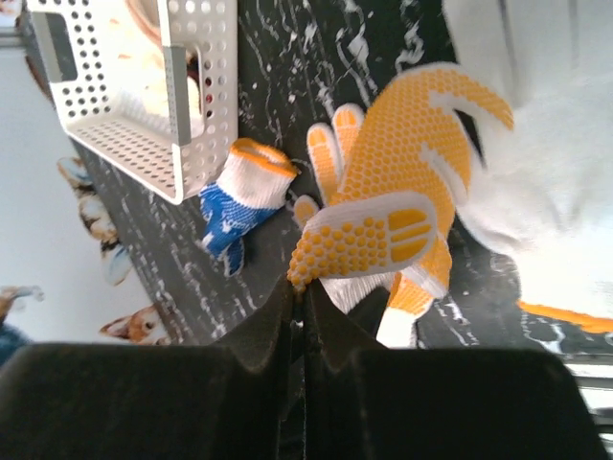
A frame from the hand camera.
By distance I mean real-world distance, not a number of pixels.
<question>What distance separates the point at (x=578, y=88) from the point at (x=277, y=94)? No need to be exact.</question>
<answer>roughly 23 cm</answer>
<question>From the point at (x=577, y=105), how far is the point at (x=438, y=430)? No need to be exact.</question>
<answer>roughly 23 cm</answer>
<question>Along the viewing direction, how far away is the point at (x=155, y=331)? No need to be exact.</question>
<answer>roughly 85 cm</answer>
